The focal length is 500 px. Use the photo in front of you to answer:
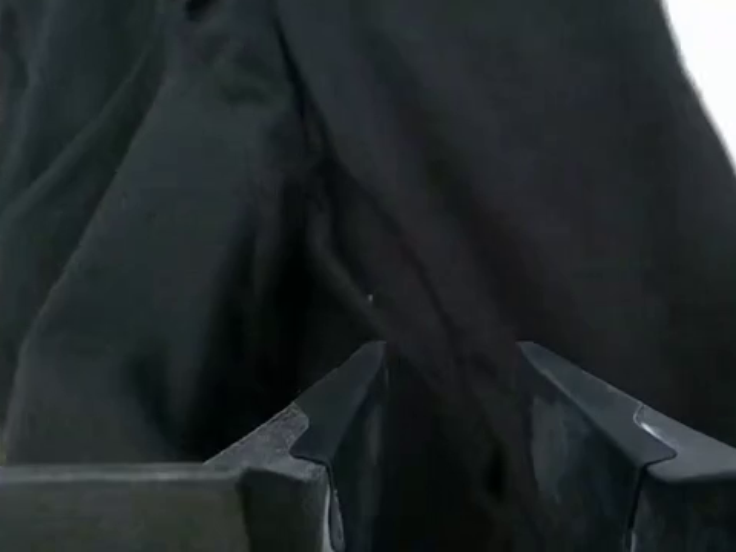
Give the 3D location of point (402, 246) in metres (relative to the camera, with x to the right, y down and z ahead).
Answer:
(0.011, -0.009, 0.157)

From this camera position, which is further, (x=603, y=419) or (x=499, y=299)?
(x=499, y=299)

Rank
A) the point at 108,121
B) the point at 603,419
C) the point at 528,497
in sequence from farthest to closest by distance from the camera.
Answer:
the point at 108,121, the point at 528,497, the point at 603,419

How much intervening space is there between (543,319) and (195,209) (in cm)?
11.1

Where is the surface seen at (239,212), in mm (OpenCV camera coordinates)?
(-39, -19, 155)

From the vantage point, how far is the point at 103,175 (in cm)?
18.2

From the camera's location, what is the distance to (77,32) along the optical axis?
0.196 metres

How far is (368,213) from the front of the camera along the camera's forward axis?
0.163 meters

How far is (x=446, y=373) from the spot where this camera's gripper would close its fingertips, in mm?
38

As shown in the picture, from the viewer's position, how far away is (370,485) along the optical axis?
8.7 cm

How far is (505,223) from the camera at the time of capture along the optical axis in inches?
5.92

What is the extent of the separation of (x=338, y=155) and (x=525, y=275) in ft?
0.238

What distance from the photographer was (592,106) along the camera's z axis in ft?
0.512

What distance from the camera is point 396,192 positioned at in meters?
0.160

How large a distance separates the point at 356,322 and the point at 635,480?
106mm

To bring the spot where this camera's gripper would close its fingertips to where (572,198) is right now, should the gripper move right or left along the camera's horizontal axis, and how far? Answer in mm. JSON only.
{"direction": "right", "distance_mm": 46}

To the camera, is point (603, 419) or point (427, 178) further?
point (427, 178)

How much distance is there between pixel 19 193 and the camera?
188 mm

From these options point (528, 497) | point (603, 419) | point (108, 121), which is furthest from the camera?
point (108, 121)

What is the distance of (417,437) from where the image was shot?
14.4 cm

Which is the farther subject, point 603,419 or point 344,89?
point 344,89

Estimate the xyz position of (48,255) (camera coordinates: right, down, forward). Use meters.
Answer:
(-0.110, -0.007, 0.178)

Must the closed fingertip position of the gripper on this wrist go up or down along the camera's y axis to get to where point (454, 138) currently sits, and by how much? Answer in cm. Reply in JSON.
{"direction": "up", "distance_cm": 6.5}

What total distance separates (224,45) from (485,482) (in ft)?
0.548

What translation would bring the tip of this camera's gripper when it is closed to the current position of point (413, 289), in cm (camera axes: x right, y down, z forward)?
(-0.4, -1.6, 4.5)

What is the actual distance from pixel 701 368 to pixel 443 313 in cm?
7.5

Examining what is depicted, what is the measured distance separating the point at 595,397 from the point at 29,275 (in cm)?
18.4
